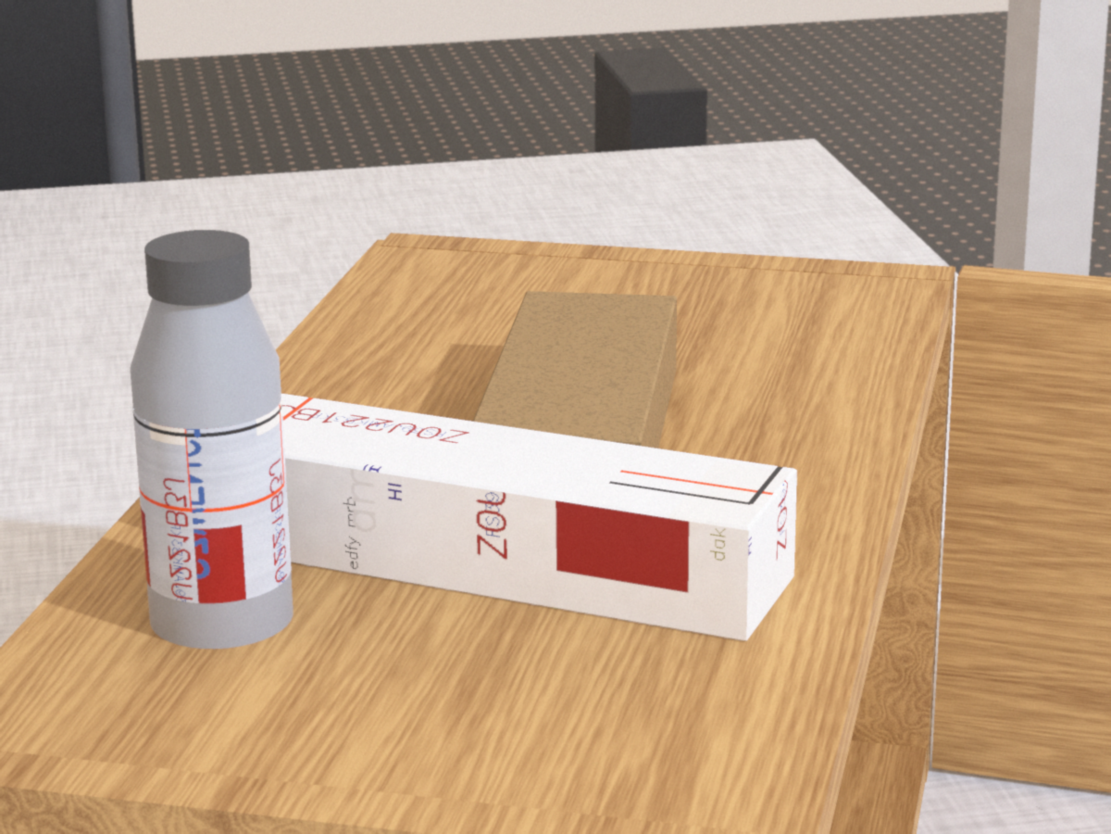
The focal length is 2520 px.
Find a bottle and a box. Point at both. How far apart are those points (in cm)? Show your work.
Bottle: pixel (210, 448), depth: about 72.6 cm
Box: pixel (539, 516), depth: about 76.2 cm
Difference in the image plane: about 9.7 cm
Depth difference = 76.2 - 72.6 = 3.6 cm
Straight-line distance = sqrt(difference in the image plane^2 + depth difference^2) = sqrt(9.7^2 + 3.6^2) = 10.3 cm
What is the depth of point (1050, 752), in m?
1.128
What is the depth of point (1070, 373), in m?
1.061
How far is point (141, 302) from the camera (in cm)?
175.9
